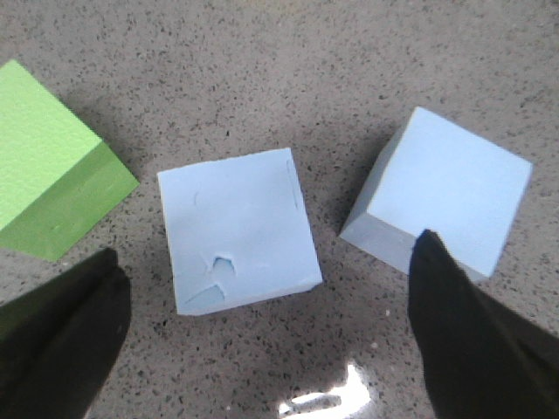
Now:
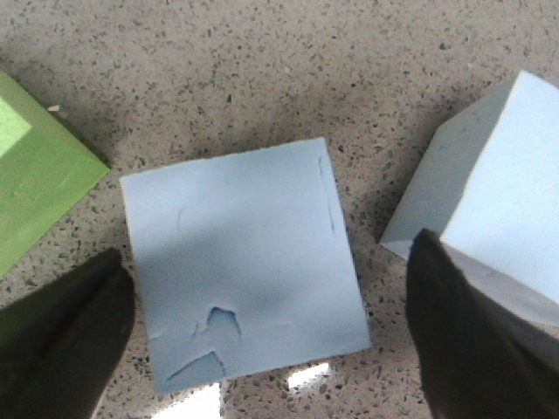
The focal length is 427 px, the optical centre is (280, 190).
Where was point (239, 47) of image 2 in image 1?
[235, 98]
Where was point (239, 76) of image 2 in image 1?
[235, 117]
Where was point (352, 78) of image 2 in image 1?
[317, 118]
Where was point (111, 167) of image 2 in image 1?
[140, 181]
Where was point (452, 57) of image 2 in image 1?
[389, 104]
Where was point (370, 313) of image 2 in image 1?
[332, 288]
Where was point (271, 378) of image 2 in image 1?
[257, 336]
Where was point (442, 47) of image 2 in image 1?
[381, 97]
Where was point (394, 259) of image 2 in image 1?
[350, 248]
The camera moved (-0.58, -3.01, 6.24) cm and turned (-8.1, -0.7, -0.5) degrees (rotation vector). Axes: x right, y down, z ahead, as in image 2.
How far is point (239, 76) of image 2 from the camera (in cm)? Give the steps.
Same point in image 1: (235, 117)
Lens distortion: small
Corrected for the turn = (235, 117) rotated by (8.1, 0.7, 0.5) degrees = (240, 53)
Disparity in y = 53 - 76 = -23 px
Pixels from centre = 53 - 190 = -137 px
Depth = (focal length * move down - pixels from centre * move ahead) / disparity = (427 * (-3.01) - (-137) * 6.24) / (-23) = (-1285.27 - (-854.88)) / (-23) = -430.39 / (-23) = 18.7 cm
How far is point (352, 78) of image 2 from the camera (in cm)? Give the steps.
Same point in image 1: (317, 118)
Lens distortion: small
Corrected for the turn = (317, 118) rotated by (8.1, 0.7, 0.5) degrees = (325, 54)
Disparity in x = 325 - 352 = -27 px
Pixels from centre = 325 - 280 = 45 px
Depth = (focal length * move right - pixels from centre * move ahead) / disparity = (427 * (-0.58) - 45 * 6.24) / (-27) = (-247.66 - 280.8) / (-27) = -528.46 / (-27) = 19.6 cm
